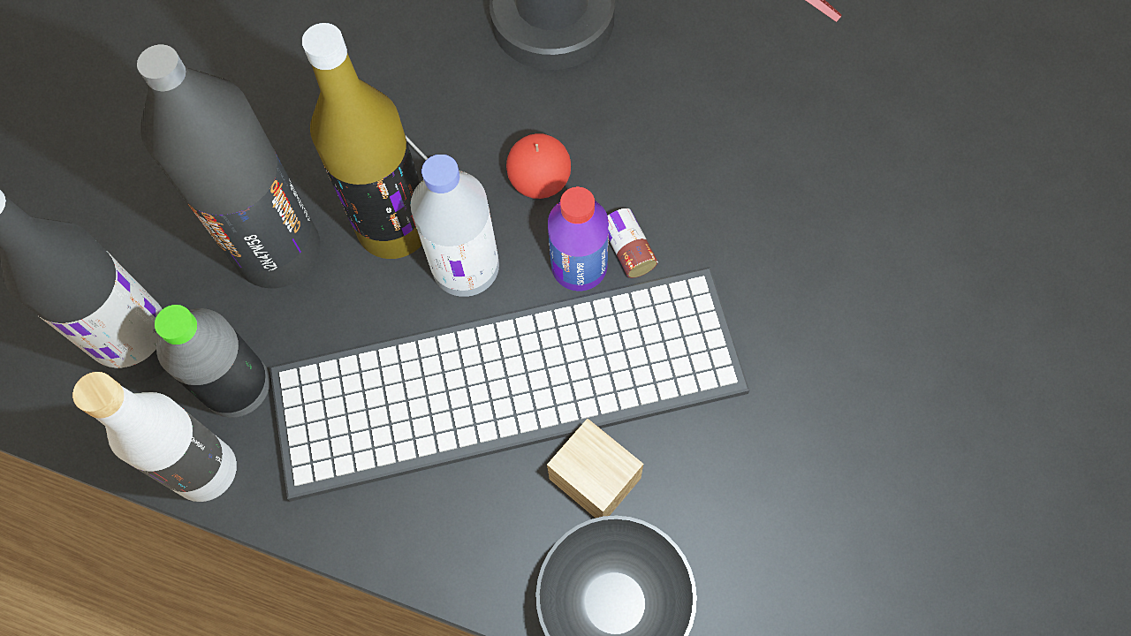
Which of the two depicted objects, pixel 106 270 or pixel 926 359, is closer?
pixel 106 270

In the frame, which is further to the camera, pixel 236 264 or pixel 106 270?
pixel 236 264

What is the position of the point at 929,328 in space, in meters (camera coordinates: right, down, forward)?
(0.349, 0.010, 1.002)

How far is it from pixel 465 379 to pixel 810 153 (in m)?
0.43

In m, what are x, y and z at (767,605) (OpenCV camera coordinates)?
(0.176, 0.250, 0.908)

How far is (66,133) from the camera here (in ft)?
3.64

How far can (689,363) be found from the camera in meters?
0.98

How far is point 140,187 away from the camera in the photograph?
3.550 ft

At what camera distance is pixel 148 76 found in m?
0.76

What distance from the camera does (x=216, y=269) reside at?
104.4 cm

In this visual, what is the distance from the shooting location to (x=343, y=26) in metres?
1.15

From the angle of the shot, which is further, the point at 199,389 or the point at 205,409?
the point at 205,409

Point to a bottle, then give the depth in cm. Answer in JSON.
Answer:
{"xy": [158, 437], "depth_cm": 81.7}

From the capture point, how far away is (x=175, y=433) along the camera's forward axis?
831 mm

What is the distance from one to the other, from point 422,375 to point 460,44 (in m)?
0.39

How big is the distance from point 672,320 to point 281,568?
0.84 m

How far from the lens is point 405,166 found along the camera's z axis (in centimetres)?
92.5

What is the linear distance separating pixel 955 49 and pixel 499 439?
64.6cm
